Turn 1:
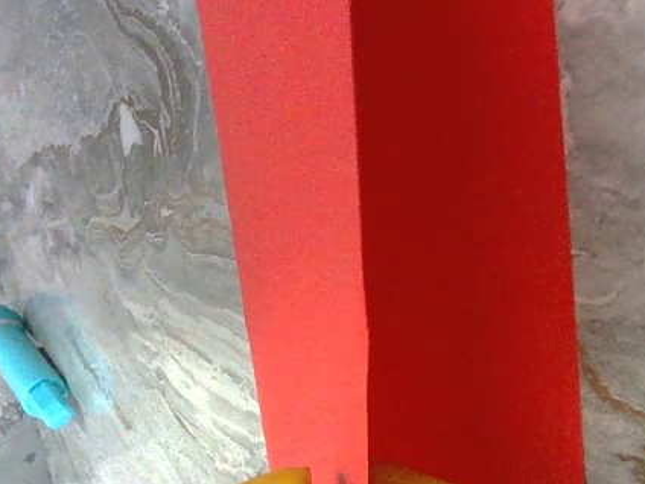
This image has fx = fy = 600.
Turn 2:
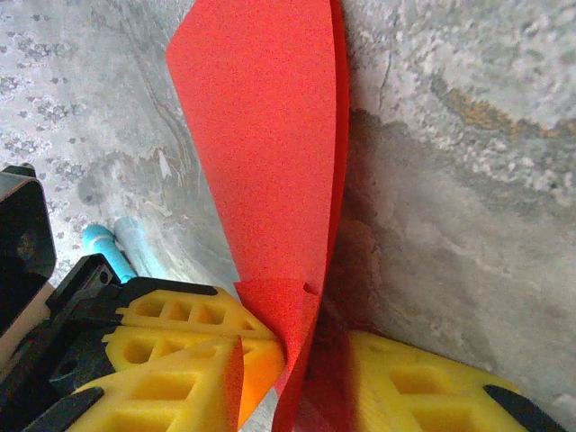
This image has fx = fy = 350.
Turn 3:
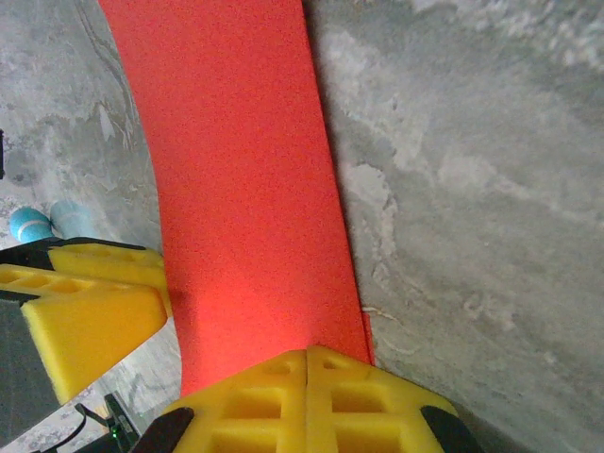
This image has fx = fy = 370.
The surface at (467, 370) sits 6.1 cm from the camera.
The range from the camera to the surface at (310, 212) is 8.0 cm.
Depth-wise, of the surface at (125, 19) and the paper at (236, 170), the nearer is the paper at (236, 170).
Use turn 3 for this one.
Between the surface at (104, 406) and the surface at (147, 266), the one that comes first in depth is the surface at (147, 266).
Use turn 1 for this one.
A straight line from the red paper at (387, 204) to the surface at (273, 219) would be 4.6 cm long.
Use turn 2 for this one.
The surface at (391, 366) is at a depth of 7.1 cm.
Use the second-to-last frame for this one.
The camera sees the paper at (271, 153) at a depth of 10.7 cm.
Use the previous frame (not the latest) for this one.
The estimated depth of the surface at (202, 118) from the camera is 14.0 cm.
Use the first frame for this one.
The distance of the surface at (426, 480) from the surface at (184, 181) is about 12.6 cm.
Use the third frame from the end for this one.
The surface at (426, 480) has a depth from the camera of 8.1 cm.
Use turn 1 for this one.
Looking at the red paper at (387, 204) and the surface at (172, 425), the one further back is the surface at (172, 425).
